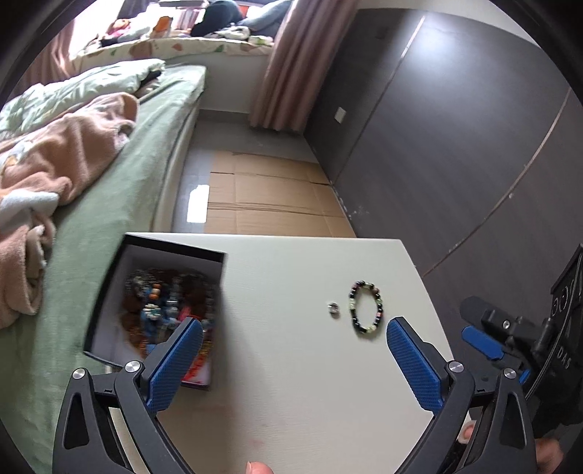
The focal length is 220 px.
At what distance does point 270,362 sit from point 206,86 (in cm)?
164.8

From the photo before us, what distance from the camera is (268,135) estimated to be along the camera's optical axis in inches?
56.79

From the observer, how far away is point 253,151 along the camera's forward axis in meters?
1.25

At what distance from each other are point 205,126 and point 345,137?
947 millimetres

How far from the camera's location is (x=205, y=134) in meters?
1.23

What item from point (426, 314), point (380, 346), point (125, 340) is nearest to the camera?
point (125, 340)

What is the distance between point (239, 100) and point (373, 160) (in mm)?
1065

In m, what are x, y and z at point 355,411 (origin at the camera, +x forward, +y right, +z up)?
(0.189, 0.066, -0.167)

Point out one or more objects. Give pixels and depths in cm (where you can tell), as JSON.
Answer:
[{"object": "black box", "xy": [109, 292], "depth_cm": 14.2}, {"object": "small silver ring", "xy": [332, 309]}, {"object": "white table", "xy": [292, 383], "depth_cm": 19.4}, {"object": "dark wardrobe wall", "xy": [456, 128], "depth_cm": 50.7}, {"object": "bed", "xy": [120, 190], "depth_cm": 26.1}]

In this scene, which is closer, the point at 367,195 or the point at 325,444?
the point at 325,444

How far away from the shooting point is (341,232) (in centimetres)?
103.8

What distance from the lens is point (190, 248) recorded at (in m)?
0.18

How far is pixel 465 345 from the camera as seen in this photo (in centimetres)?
50.2

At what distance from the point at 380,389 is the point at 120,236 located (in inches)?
14.54

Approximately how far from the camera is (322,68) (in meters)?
1.10

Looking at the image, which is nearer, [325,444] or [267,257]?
[325,444]

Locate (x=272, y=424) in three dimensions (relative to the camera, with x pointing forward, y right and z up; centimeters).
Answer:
(16.2, -1.9, -15.7)

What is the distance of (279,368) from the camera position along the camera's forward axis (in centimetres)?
20.0
